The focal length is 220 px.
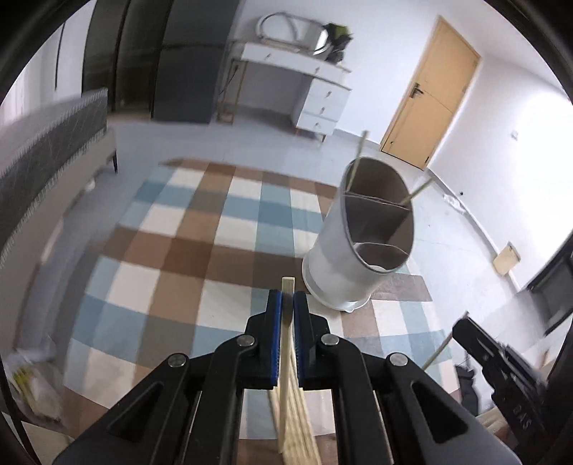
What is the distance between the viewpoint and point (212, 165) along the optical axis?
45.5cm

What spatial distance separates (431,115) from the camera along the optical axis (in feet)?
6.509

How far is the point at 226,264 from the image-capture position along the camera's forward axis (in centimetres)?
29.8

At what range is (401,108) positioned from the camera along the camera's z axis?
1.942 metres

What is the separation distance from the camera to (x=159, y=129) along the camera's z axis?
49.47 inches

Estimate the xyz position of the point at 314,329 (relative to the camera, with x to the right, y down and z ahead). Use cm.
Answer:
(1.2, 3.6, 8.7)

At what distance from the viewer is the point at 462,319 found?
0.384 ft

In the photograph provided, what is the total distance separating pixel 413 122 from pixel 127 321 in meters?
3.023

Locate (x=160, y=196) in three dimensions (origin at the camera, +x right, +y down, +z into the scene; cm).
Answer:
(-22.5, -8.6, 34.7)

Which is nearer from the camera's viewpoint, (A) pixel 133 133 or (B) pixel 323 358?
(B) pixel 323 358

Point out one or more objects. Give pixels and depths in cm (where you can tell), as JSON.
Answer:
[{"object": "white divided utensil holder", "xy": [362, 247], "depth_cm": 22.8}, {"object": "wooden chopstick", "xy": [287, 358]}, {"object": "checked tablecloth", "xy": [186, 258], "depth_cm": 28.4}]

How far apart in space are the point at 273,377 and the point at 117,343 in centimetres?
22.9

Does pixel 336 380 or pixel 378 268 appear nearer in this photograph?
pixel 336 380

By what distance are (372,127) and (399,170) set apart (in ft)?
1.921

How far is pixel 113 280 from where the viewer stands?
0.727 feet

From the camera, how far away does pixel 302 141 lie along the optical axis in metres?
1.695

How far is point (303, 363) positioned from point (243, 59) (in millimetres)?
1744

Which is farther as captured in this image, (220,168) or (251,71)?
(251,71)
